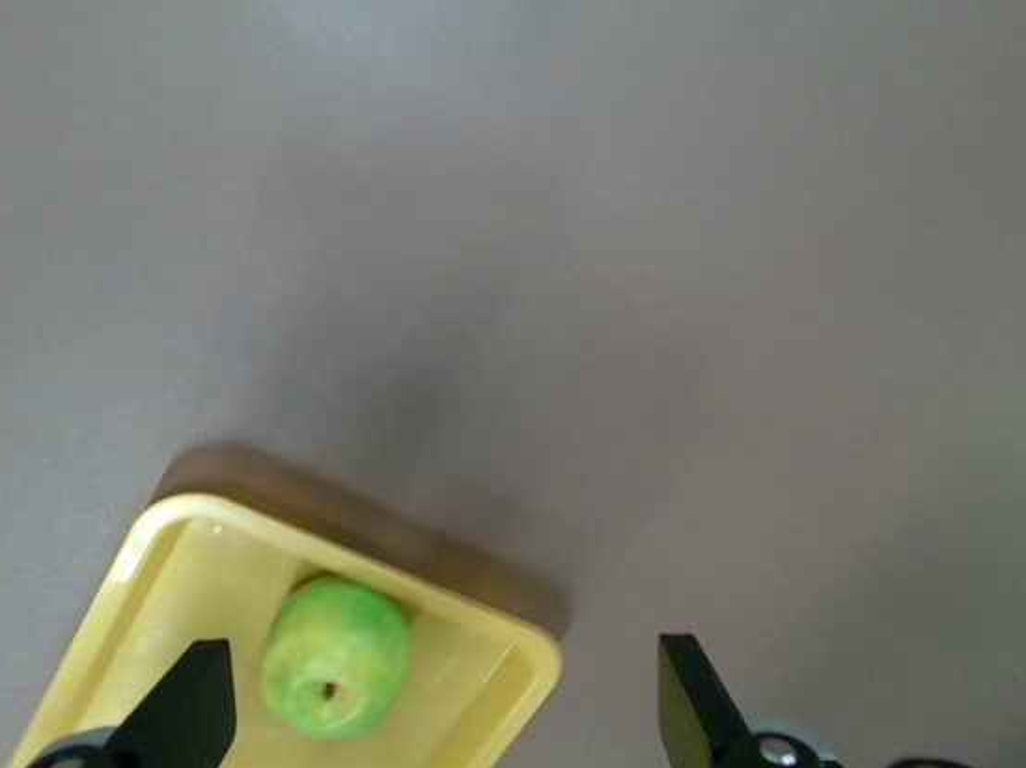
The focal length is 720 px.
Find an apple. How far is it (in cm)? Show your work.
Pixel: (338, 640)
Endpoints: (304, 734), (366, 588)
Apparent span = √((366 - 304)² + (734 - 588)²) = 159 px
Actual span ≈ 8.1 cm
Distance = focal length · actual span / apparent span = 720 · 8.1 / 159 = 36.7 cm
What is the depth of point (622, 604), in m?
0.46
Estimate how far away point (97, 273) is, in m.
0.34
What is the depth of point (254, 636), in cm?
43.1
